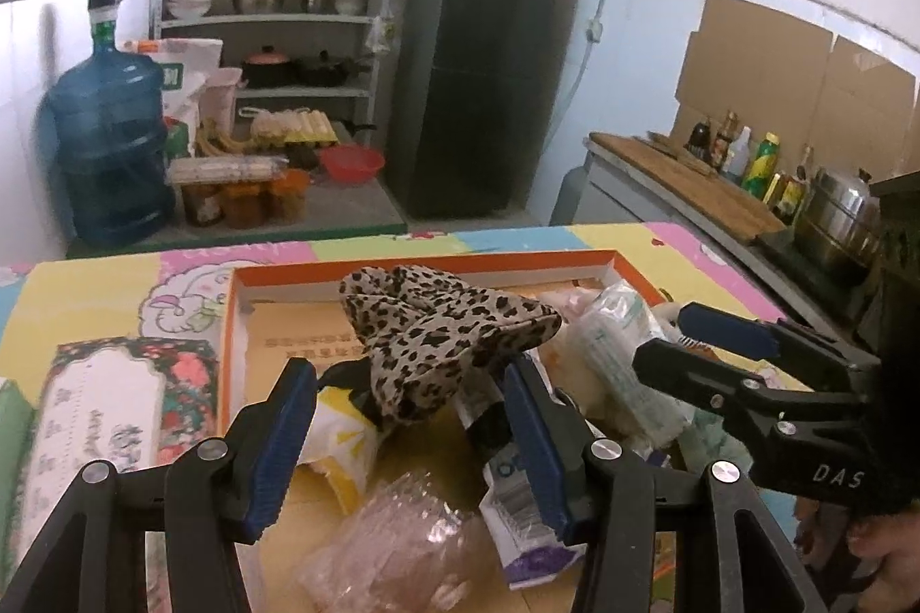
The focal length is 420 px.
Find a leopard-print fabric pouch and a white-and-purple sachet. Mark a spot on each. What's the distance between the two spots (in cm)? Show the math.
Leopard-print fabric pouch: pixel (442, 344), depth ~ 15.2 cm
White-and-purple sachet: pixel (521, 535), depth ~ 12.2 cm
Gap in the image plane ~ 7.2 cm
Depth gap = 15.2 - 12.2 = 3.0 cm
Straight-line distance = sqrt(gap in the image plane**2 + depth gap**2) = sqrt(7.2**2 + 3.0**2) = 7.8 cm
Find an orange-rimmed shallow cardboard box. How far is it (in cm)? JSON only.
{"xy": [228, 337], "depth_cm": 20.0}
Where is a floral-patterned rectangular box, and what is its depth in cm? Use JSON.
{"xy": [102, 426], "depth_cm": 11.1}
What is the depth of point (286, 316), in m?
0.25
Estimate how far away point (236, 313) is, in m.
0.23
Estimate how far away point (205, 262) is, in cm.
29.3
